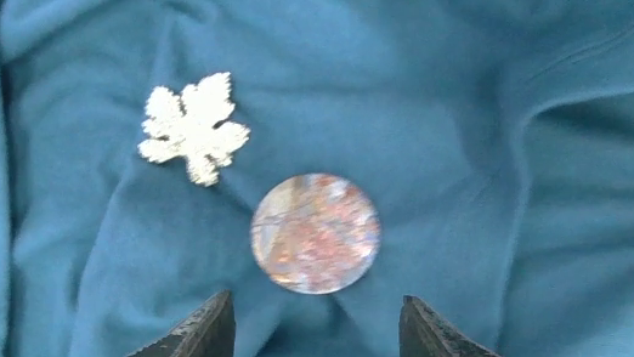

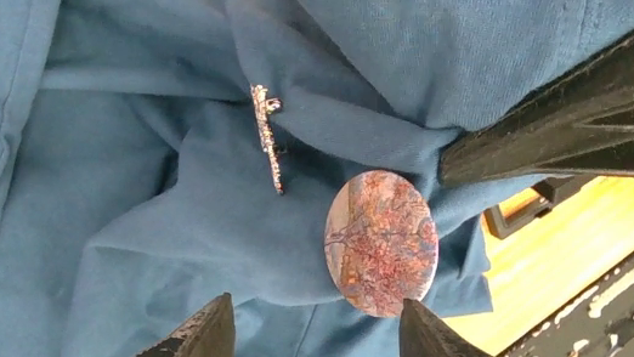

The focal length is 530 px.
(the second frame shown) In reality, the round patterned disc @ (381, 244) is 3.4 centimetres wide.
